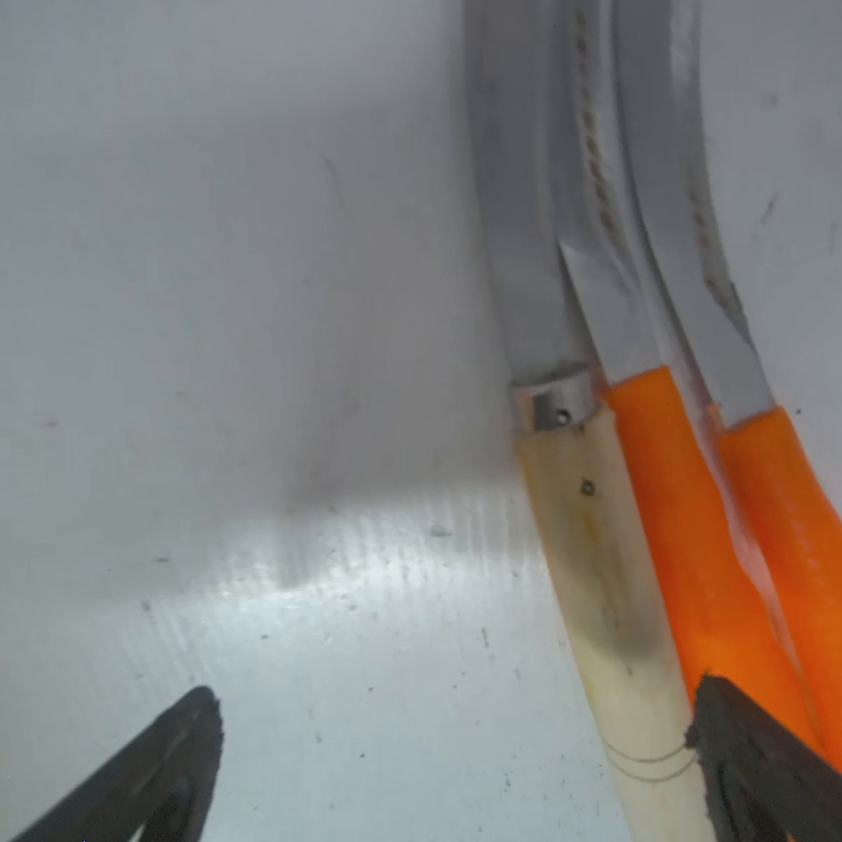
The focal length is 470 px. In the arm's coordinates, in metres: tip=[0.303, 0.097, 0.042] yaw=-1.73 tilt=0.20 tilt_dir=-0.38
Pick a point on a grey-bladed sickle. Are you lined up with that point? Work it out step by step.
Grey-bladed sickle: pixel (709, 296)
Going straight down, the gripper lands at: (421, 630)
Gap right in the picture ~ 0.057 m
Gap up in the picture ~ 0.073 m
Picture right, in the arm's axes = (cos(yaw), sin(yaw)) = (cos(-1.73), sin(-1.73)) = (-0.159, -0.987)
Picture up, in the arm's axes = (-sin(yaw), cos(yaw)) = (0.987, -0.159)
Move = gap right * picture right + gap up * picture up = 0.057 * (-0.159, -0.987) + 0.073 * (0.987, -0.159) = (0.063, -0.068) m
Target = tip + move = (0.303, 0.097) + (0.063, -0.068) = (0.366, 0.029) m
Distance to move = sqrt(0.063**2 + (-0.068)**2) = 0.093 m
Lined up (within 0.02 m)? 0.093 >= 0.02, so no
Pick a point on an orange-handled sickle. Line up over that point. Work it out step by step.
Orange-handled sickle: pixel (727, 644)
Going straight down, the gripper lands at: (421, 630)
Gap right in the picture ~ 0.067 m
Gap up in the picture ~ 0.004 m
Picture right, in the arm's axes = (cos(yaw), sin(yaw)) = (cos(-1.73), sin(-1.73)) = (-0.159, -0.987)
Picture up, in the arm's axes = (-sin(yaw), cos(yaw)) = (0.987, -0.159)
Move = gap right * picture right + gap up * picture up = 0.067 * (-0.159, -0.987) + 0.004 * (0.987, -0.159) = (-0.007, -0.067) m
Target = tip + move = (0.303, 0.097) + (-0.007, -0.067) = (0.296, 0.030) m
Distance to move = sqrt((-0.007)**2 + (-0.067)**2) = 0.067 m
Lined up before the move (within 0.02 m)? 0.067 >= 0.02, so no
